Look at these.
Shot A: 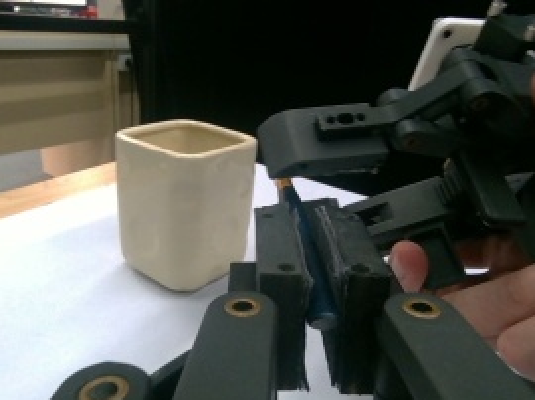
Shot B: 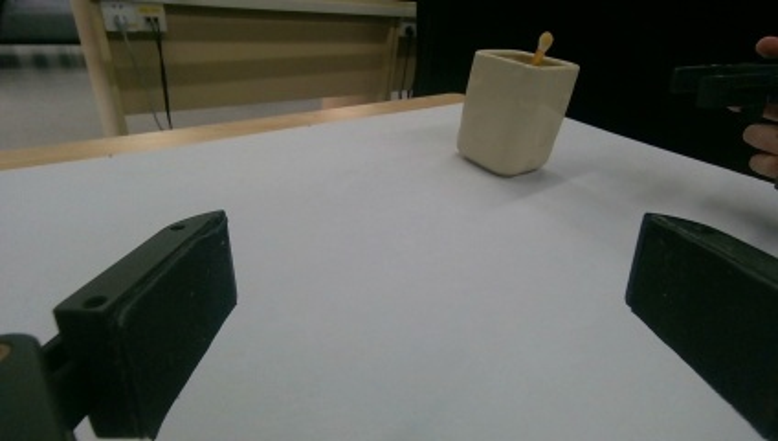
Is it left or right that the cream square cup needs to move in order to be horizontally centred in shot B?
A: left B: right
A
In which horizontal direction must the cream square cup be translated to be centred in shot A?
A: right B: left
A
